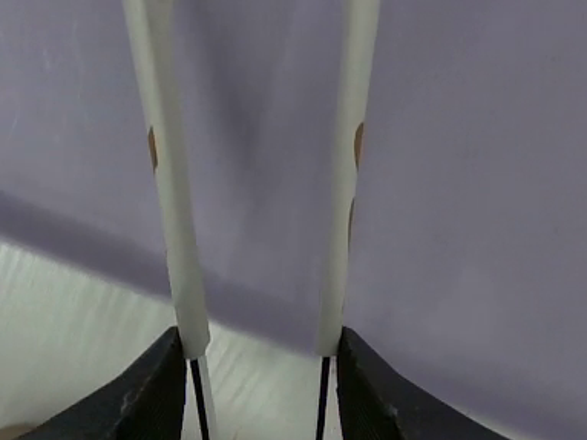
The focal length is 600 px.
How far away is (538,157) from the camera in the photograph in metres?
0.182

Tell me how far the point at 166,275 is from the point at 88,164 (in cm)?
4.0

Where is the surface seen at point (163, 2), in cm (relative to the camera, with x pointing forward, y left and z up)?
(15.7, 3.4, 5.6)

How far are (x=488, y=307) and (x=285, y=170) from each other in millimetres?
81

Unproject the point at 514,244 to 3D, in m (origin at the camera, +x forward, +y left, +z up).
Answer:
(0.190, -0.069, -0.008)

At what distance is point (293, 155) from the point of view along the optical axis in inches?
6.89

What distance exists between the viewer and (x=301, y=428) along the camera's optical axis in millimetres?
210

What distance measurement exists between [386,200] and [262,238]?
0.039 meters

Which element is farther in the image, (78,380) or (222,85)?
(78,380)

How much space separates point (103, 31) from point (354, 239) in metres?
0.093

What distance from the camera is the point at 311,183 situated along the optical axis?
0.585ft

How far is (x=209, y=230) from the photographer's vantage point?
0.180 meters

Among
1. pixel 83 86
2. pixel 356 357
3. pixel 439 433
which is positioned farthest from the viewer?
pixel 83 86

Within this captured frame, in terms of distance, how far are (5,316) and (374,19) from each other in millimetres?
143

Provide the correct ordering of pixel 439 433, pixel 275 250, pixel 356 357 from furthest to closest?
pixel 275 250 → pixel 356 357 → pixel 439 433

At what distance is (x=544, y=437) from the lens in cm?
21.1

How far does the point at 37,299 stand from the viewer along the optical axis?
0.606 feet

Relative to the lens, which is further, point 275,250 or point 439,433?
point 275,250

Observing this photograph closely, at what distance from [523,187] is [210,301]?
10.1 cm

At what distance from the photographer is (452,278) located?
19.3 centimetres

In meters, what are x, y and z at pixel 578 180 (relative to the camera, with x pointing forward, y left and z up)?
(0.185, -0.086, 0.012)

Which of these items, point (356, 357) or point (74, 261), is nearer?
point (356, 357)

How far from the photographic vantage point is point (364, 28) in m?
0.165
